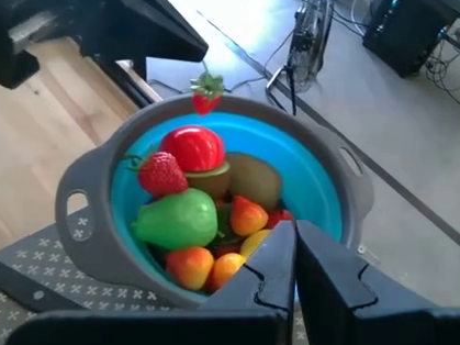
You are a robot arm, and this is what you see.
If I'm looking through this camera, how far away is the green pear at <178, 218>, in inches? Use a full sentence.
From the lens, the green pear at <178, 218> is about 9.9 in away.
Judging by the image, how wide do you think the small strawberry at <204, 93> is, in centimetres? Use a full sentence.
The estimated width of the small strawberry at <204, 93> is 2.5 cm.
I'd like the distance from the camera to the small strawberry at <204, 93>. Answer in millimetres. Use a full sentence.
The distance between the lens and the small strawberry at <204, 93> is 283 mm.
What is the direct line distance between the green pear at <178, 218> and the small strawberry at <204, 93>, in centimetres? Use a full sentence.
Measured point to point, the green pear at <178, 218> and the small strawberry at <204, 93> are 10.1 cm apart.
